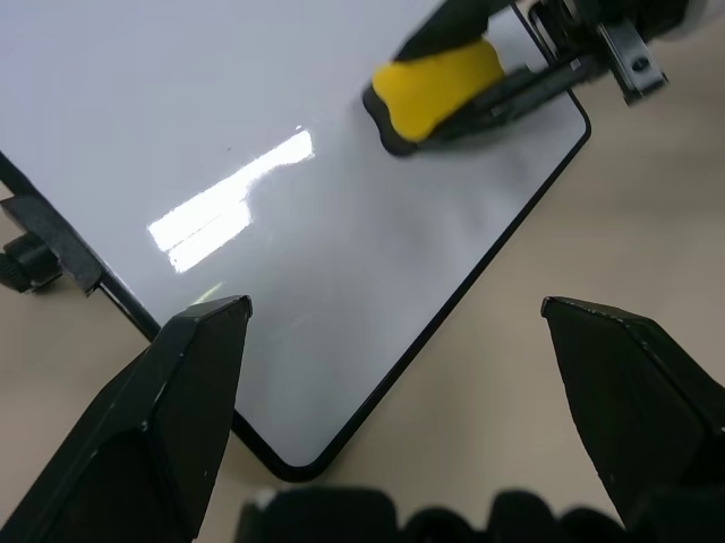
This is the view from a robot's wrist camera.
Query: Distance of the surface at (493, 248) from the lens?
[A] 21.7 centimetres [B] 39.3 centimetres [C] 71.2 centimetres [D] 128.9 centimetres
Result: [A]
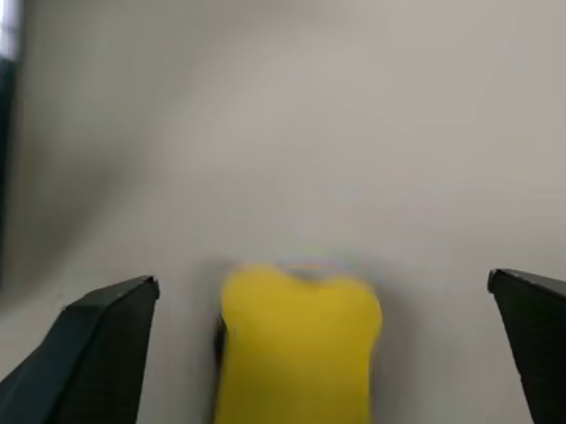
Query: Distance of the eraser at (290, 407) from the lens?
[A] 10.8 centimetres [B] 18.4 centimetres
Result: [A]
